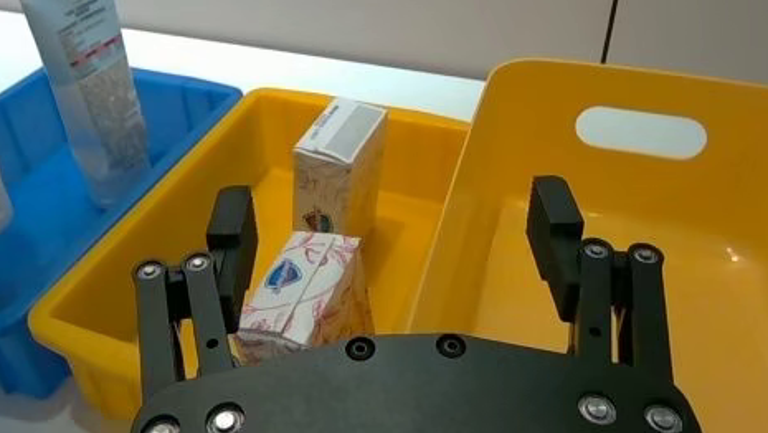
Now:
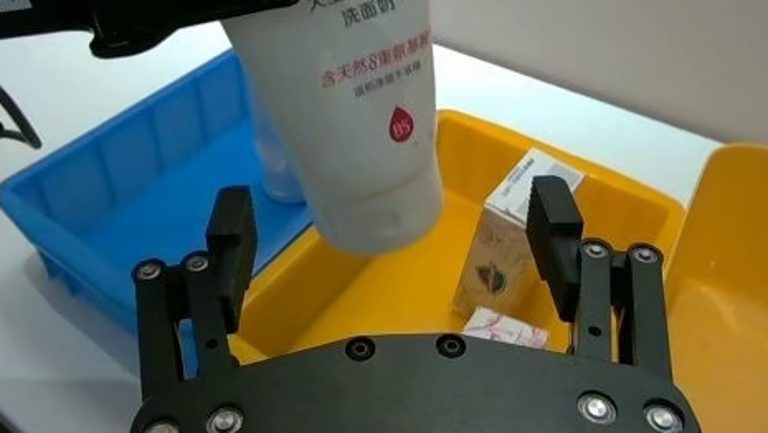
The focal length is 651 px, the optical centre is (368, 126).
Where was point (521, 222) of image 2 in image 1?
[330, 156]
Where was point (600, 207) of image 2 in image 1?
[414, 147]
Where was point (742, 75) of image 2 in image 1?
[524, 20]
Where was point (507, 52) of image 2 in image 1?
[322, 39]
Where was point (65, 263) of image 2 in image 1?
out of view
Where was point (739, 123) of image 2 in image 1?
hidden
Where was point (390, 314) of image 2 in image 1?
hidden
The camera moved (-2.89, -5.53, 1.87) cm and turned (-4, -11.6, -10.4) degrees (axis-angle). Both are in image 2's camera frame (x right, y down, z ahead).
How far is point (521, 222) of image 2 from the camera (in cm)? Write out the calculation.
Same point in image 1: (330, 156)
Lens distortion: small
Corrected for the turn = (330, 156) rotated by (4, 11.6, 10.4) degrees = (461, 115)
Shift in y = 115 - 222 = -107 px
Pixels from centre = 115 - 126 = -11 px
Depth = (focal length * move down - pixels from centre * move ahead) / shift = (651 * (-5.53) - (-11) * 1.87) / (-107) = (-3600.03 - (-20.57)) / (-107) = -3579.46 / (-107) = 33.5 cm
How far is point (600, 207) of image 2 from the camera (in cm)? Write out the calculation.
Same point in image 1: (414, 147)
Lens distortion: small
Corrected for the turn = (414, 147) rotated by (4, 11.6, 10.4) degrees = (549, 122)
Shift in y = 122 - 207 = -85 px
Pixels from centre = 122 - 126 = -4 px
Depth = (focal length * move down - pixels from centre * move ahead) / shift = (651 * (-5.53) - (-4) * 1.87) / (-85) = (-3600.03 - (-7.48)) / (-85) = -3592.55 / (-85) = 42.3 cm
